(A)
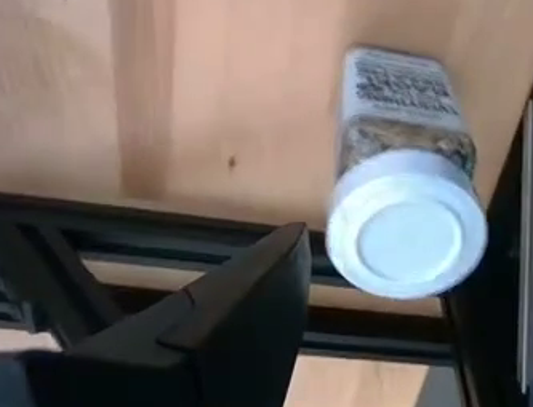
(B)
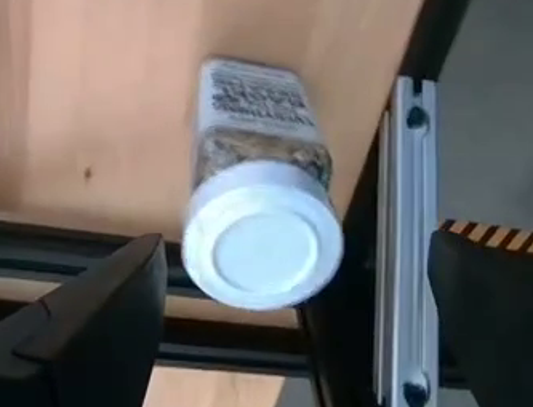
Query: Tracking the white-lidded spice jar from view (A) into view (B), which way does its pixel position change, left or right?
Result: left
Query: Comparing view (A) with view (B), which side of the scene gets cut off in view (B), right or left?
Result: left
